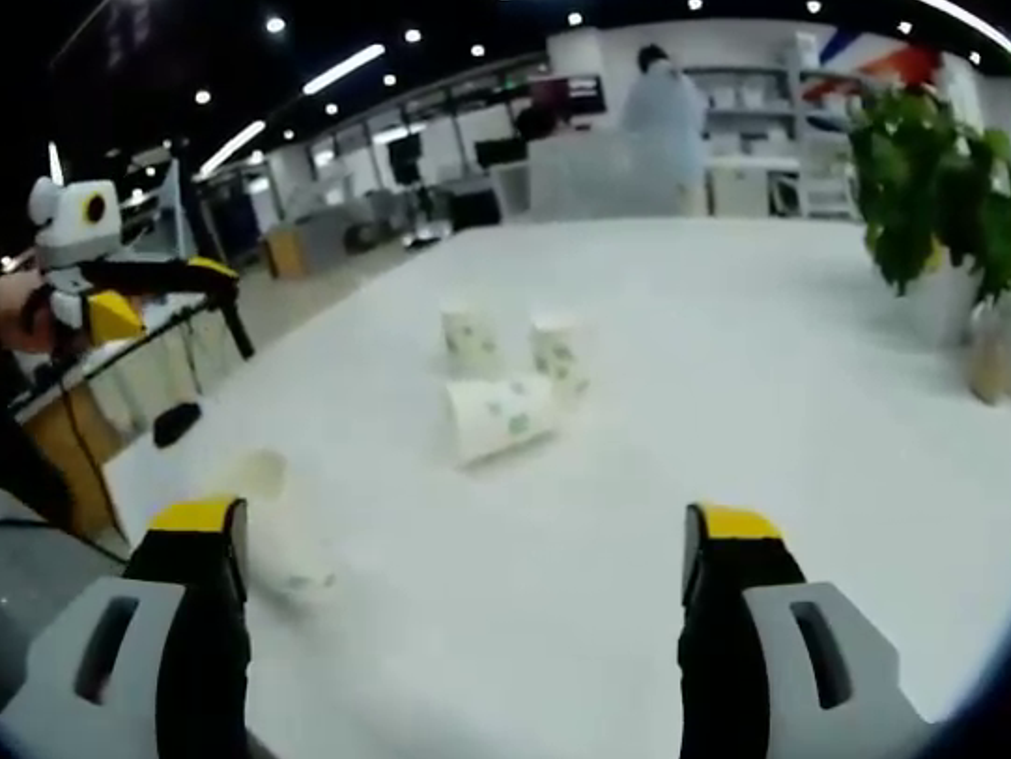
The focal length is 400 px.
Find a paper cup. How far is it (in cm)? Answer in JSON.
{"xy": [498, 417], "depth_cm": 29.4}
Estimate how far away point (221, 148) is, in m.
4.639
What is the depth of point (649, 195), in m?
0.983
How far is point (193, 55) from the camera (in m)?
2.385
